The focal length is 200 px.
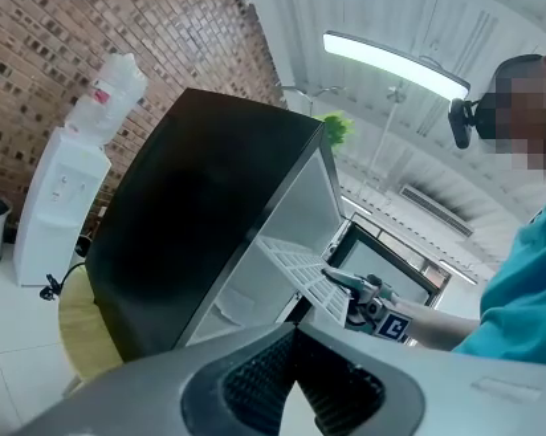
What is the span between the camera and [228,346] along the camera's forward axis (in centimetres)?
7.5

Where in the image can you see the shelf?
(294, 263)

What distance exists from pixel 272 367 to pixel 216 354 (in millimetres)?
27

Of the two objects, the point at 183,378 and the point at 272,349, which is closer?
the point at 183,378

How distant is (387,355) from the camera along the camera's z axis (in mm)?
60

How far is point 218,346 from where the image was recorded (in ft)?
0.247

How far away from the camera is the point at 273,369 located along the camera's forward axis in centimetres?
7.7

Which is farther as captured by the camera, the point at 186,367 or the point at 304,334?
the point at 304,334

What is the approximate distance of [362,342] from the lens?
0.237 feet

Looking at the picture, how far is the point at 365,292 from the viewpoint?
0.318m

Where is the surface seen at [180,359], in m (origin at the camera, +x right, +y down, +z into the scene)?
(-0.038, 0.055, 0.065)

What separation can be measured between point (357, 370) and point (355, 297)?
11.91 inches

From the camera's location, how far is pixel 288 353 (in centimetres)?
8.7

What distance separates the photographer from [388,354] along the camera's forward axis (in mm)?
61

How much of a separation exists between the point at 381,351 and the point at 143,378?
0.299 feet

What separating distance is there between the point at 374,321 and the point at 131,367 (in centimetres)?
36.7

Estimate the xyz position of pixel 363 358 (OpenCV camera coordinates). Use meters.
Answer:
(0.034, 0.054, 0.061)
